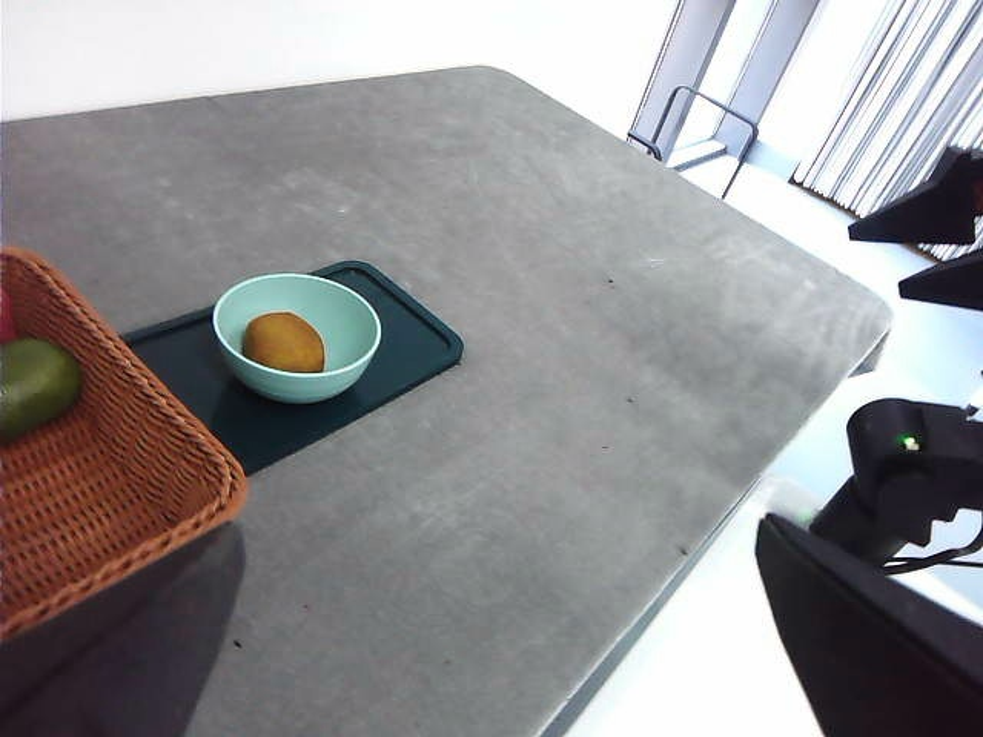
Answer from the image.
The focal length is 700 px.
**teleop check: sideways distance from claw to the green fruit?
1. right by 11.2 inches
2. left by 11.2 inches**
2.

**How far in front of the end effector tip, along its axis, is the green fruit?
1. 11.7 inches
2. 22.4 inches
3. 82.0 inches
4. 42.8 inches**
1.

